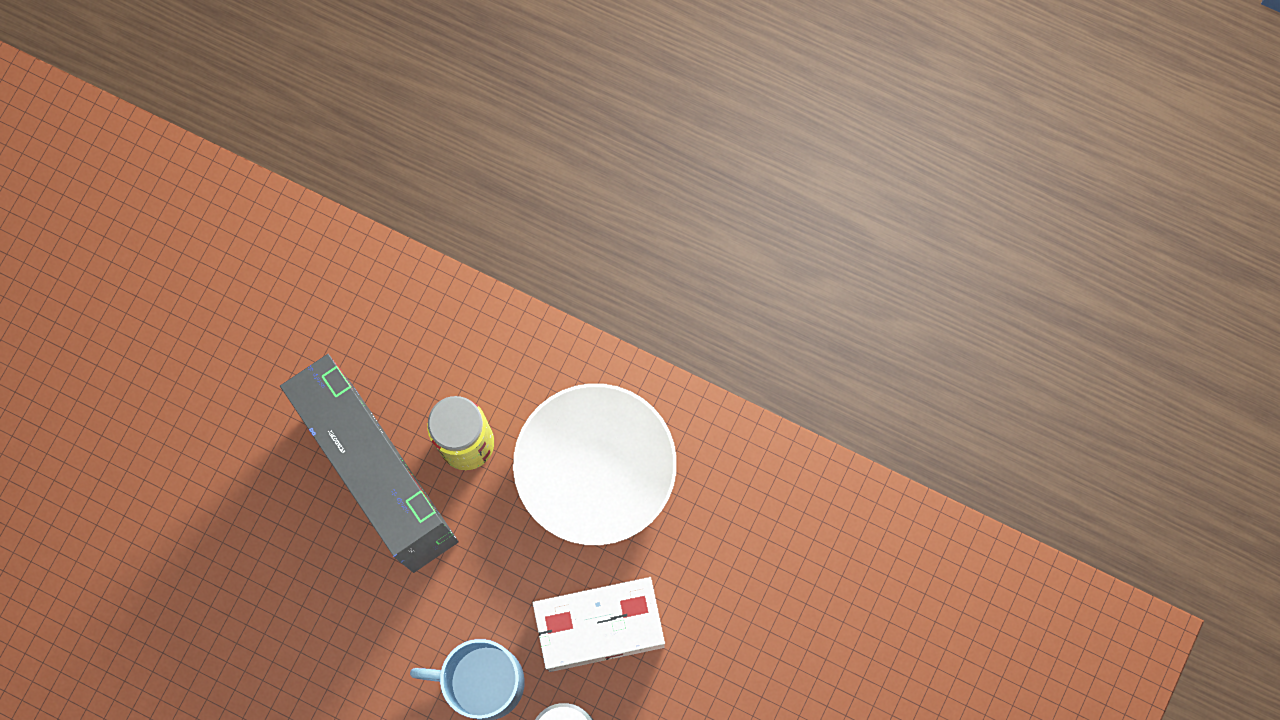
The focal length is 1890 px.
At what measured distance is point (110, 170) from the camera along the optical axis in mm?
2144

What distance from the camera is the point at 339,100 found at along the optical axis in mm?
2949

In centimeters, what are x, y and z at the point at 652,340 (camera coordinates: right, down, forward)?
(1.9, -3.0, 286.4)

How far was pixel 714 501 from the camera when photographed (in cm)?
205.9

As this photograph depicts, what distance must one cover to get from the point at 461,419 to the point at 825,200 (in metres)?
1.112

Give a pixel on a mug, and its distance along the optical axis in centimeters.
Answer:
(479,679), 201.7 centimeters

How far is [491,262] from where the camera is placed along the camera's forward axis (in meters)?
2.892

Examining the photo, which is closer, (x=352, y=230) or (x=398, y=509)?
(x=398, y=509)

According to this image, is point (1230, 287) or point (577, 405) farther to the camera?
point (1230, 287)

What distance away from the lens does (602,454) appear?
2067 millimetres

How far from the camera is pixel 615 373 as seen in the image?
2.090m

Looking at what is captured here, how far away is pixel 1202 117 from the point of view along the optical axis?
2932mm

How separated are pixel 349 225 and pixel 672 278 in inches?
33.28

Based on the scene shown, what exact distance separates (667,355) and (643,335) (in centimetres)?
4.8

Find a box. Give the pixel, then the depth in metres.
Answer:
(598,625), 1.964 metres

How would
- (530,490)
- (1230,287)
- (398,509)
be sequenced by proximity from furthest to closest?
(1230,287) → (530,490) → (398,509)

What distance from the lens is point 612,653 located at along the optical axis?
195.8 cm

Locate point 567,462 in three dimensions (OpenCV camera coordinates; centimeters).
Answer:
(-7.9, 11.2, 206.5)

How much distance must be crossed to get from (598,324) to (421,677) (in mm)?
1013
